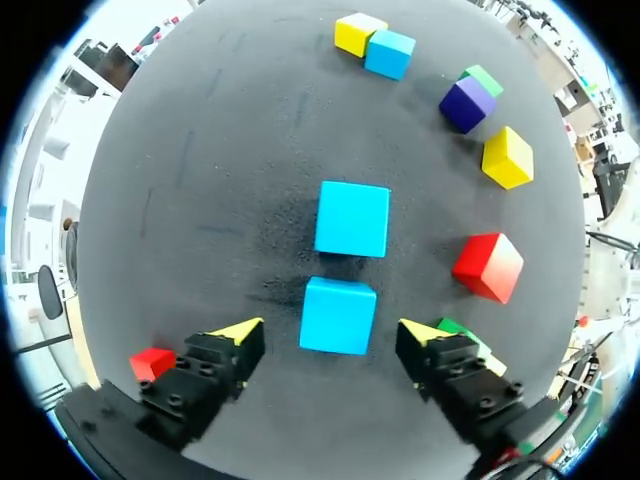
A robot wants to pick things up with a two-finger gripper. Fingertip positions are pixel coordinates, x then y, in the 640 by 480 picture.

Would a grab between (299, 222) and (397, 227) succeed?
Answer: Yes

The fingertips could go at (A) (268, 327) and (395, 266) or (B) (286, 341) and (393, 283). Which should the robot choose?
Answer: B

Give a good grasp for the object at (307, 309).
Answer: [[285, 301], [384, 313]]

